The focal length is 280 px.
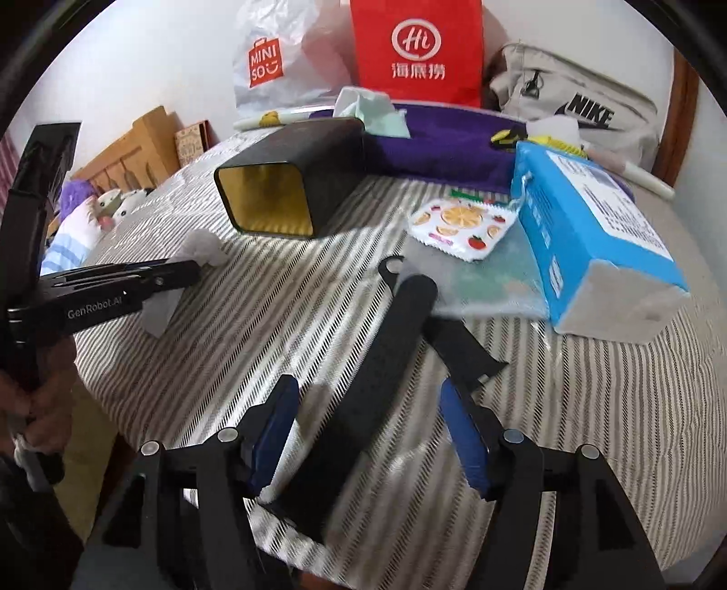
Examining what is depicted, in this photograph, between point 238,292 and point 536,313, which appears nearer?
point 536,313

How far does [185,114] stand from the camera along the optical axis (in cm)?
60.6

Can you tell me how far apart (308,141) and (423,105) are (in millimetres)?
293

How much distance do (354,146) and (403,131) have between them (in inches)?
4.15

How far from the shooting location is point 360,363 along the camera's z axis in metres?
0.134

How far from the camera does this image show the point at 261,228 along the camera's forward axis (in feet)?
0.653

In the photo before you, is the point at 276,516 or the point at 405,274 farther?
the point at 405,274

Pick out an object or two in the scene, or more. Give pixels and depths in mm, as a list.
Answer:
- black strap (372,377): 125 mm

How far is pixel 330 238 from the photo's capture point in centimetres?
19.3

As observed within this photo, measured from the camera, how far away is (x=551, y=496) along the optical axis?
0.084 metres

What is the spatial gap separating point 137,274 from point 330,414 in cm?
13.3

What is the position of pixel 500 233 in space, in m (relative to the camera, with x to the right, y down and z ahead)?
(0.084, -0.048, 0.162)

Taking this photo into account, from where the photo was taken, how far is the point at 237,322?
0.506ft

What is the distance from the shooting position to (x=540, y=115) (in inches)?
12.37

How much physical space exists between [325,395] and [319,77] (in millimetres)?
529

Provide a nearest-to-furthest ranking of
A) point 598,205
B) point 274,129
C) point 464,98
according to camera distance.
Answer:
point 598,205
point 464,98
point 274,129

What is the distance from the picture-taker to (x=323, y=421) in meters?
0.117

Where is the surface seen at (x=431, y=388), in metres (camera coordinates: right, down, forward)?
(0.028, 0.037, 0.123)
